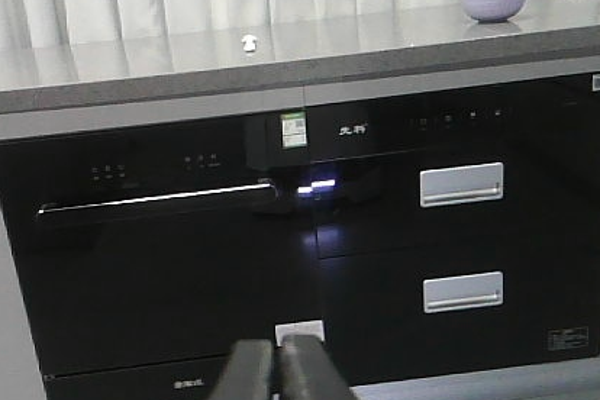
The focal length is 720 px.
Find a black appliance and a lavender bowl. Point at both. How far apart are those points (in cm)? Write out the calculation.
Black appliance: at (426, 226), depth ≈ 142.8 cm
Lavender bowl: at (487, 3), depth ≈ 141.8 cm
Gap in the image plane ≈ 45.4 cm
Depth gap = 142.8 − 141.8 = 1.0 cm
Distance = √(gap in the image plane² + depth gap²) = √(45.4² + 1.0²) = 45.4 cm
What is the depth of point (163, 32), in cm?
187.7
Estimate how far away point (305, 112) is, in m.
1.330
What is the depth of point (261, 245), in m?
1.413
